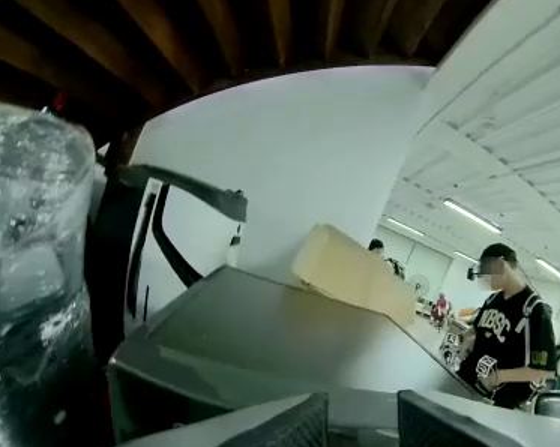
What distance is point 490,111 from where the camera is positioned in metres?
1.365

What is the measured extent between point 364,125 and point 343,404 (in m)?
1.506

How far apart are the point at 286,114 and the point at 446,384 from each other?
1514 millimetres

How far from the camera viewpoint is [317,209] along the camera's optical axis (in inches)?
54.52

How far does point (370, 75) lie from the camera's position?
1359 millimetres

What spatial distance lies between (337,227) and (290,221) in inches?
11.21

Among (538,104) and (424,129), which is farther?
(424,129)

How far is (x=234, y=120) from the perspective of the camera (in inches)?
56.84

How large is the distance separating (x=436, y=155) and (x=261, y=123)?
2223mm

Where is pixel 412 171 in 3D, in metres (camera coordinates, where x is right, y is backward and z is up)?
(1.983, -3.203, 0.915)

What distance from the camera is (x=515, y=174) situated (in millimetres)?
1675

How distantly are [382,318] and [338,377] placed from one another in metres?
0.458

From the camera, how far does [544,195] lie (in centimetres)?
155.0

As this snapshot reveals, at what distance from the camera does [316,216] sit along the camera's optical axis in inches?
54.53

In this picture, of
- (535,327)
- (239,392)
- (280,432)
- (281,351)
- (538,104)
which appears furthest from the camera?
(538,104)

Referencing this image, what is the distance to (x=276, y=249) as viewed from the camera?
4.590 feet

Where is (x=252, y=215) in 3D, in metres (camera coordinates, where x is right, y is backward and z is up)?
(-0.159, -1.411, 0.050)

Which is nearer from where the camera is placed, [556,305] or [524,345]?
[524,345]

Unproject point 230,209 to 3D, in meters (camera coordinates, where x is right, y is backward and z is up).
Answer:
(-0.223, -1.088, 0.066)

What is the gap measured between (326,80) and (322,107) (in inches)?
7.60

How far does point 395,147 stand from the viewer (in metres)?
1.366

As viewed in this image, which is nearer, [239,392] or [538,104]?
[239,392]

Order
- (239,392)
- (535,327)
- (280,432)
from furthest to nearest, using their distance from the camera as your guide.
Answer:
(535,327) → (239,392) → (280,432)
